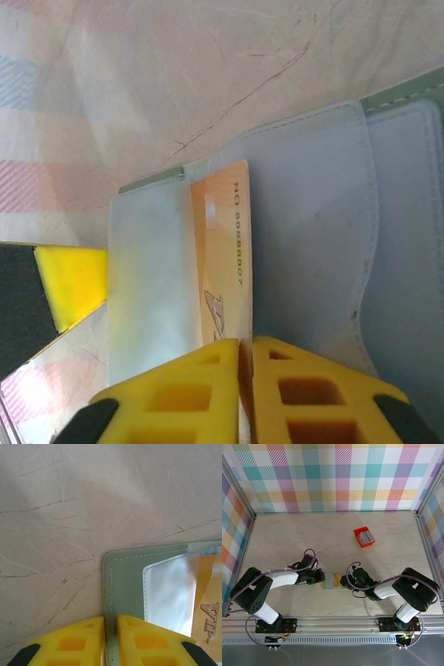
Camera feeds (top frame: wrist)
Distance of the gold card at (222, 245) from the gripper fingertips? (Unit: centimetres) It measures 3.1 centimetres.
